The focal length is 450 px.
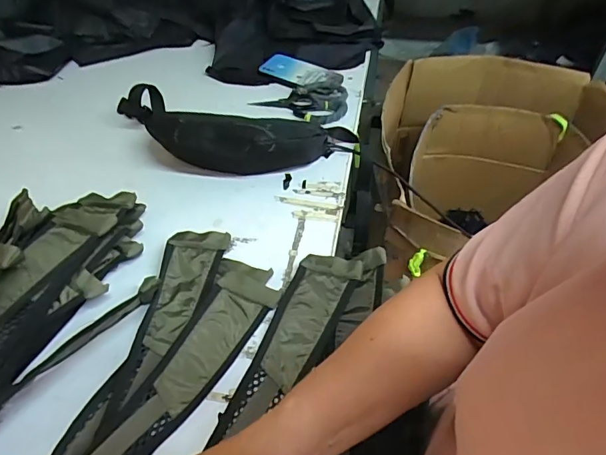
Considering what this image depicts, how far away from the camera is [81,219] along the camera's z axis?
21.82 inches

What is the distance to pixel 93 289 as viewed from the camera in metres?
0.527

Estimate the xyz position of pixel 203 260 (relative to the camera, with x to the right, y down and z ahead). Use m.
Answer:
(-0.131, 0.043, 0.580)

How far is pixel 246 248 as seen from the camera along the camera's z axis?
61.5 centimetres

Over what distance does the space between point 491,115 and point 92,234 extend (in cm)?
107.1

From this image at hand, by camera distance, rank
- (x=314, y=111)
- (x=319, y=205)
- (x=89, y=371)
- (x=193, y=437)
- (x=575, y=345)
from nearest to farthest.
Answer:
(x=575, y=345) < (x=193, y=437) < (x=89, y=371) < (x=319, y=205) < (x=314, y=111)

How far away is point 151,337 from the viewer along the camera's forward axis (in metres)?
0.511

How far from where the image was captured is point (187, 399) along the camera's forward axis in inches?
18.64

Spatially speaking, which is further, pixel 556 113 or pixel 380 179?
pixel 556 113

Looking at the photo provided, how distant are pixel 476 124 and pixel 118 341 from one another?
108.4 centimetres

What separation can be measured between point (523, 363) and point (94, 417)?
0.405 meters

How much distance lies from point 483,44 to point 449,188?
854 mm

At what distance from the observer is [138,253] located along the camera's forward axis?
58.9 centimetres

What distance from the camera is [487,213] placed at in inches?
56.89

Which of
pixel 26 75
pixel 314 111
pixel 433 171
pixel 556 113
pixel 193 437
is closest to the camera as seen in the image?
pixel 193 437

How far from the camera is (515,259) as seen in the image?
0.311 m

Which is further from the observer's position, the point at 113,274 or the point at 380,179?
the point at 380,179

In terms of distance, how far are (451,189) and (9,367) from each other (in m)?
1.264

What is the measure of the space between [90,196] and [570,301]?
575 millimetres

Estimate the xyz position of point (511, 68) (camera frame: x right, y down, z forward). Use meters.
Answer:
(0.551, -0.422, 1.200)

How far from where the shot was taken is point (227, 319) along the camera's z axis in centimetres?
53.2

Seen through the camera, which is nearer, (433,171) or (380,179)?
(380,179)

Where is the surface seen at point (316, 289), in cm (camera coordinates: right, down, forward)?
(1.6, 7.6, 55.2)
